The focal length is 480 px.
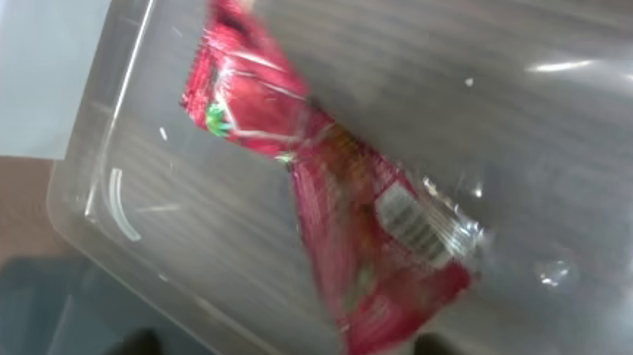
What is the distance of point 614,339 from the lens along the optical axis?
6.39 inches

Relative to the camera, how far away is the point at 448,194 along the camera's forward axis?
18.3 cm

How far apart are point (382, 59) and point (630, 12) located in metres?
0.083

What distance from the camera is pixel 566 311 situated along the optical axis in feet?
0.551

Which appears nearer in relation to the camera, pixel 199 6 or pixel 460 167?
pixel 460 167

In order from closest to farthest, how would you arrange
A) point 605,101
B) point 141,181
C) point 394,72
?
1. point 605,101
2. point 394,72
3. point 141,181

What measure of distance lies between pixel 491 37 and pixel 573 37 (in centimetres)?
2.6

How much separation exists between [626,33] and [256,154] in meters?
0.145

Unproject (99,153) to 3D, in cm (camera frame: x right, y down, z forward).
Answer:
(-11.8, -1.3, 25.1)

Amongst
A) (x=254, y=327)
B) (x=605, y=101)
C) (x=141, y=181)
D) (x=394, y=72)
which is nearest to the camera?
(x=605, y=101)

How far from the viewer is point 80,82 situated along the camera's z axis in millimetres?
238

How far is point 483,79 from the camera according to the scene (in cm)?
18.0

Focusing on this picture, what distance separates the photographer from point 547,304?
0.558 feet

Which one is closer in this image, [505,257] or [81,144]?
[505,257]

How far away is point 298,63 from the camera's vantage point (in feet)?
0.683

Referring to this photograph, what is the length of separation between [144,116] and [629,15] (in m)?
0.207

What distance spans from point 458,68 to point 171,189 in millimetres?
144

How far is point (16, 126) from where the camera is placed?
25.8cm

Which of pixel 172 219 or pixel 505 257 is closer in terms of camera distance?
pixel 505 257

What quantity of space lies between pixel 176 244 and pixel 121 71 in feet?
0.316

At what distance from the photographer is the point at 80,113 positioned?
0.845 ft

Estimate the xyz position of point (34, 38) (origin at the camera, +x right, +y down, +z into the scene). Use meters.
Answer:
(-0.148, -0.073, 0.242)

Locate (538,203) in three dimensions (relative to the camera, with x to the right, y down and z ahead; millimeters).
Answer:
(78, 9, 172)
